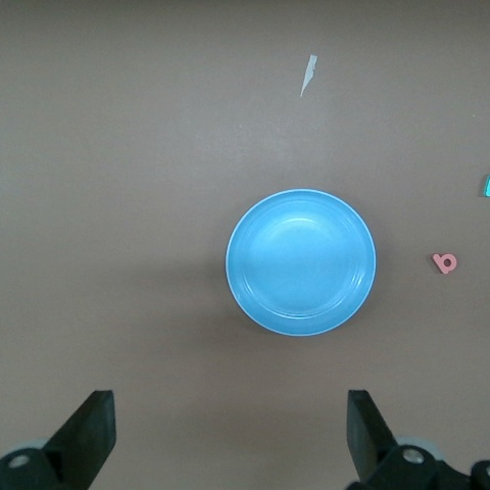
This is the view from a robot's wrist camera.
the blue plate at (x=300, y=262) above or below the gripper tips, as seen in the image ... Above.
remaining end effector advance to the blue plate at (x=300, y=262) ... 381 mm.
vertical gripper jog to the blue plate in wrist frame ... Up by 11 mm.
